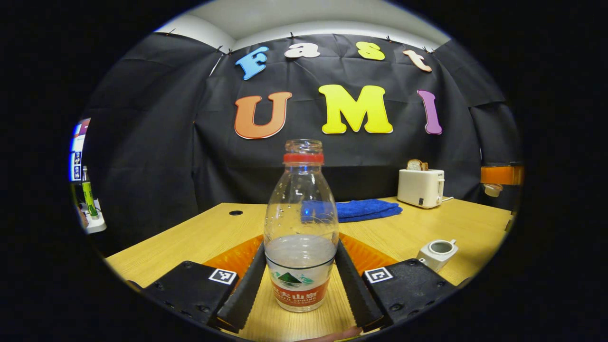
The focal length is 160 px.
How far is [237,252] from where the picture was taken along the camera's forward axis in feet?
0.328

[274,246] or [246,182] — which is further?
[246,182]

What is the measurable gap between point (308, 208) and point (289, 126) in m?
0.576

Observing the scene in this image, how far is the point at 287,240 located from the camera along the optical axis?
3.79 inches

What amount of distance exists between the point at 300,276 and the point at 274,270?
23mm

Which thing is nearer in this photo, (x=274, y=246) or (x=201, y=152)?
(x=274, y=246)

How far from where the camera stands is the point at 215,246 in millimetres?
247

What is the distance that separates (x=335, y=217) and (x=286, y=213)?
0.119ft

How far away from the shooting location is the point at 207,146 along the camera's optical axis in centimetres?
63.2

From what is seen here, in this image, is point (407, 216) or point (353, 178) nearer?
point (407, 216)

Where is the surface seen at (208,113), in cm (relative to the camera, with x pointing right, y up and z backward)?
(-49.3, 36.4, -62.5)

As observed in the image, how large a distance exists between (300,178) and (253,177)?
0.562 m

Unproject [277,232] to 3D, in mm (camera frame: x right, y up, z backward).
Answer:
(-18, -47, -99)

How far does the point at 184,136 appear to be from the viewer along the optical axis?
56.8cm

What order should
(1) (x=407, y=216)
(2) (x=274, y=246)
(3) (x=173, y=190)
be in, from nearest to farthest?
(2) (x=274, y=246), (1) (x=407, y=216), (3) (x=173, y=190)

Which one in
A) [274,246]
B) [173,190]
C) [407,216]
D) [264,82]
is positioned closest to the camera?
[274,246]

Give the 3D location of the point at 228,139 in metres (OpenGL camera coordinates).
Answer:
(-0.344, 0.183, -0.625)

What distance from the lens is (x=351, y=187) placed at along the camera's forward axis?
0.610m

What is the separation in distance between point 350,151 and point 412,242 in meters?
0.455

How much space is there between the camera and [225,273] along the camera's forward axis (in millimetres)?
63

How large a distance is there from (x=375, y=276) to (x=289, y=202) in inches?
3.07

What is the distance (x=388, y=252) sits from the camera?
22.0 cm

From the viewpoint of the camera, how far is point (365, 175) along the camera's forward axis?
23.61 inches
